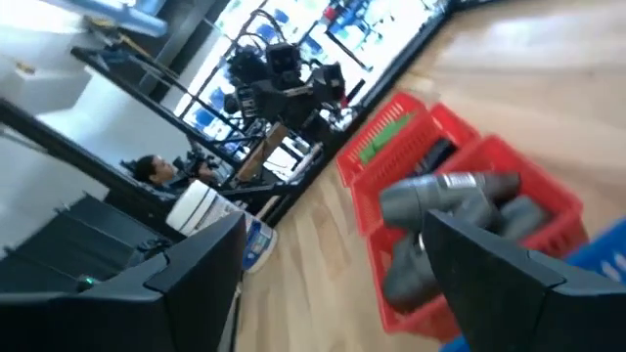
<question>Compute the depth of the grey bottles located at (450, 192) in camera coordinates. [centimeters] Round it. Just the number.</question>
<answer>24</answer>
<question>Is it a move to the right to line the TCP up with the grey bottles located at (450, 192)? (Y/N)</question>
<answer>Y</answer>
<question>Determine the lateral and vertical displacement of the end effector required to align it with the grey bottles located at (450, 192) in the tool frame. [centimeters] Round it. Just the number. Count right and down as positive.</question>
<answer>[9, 4]</answer>
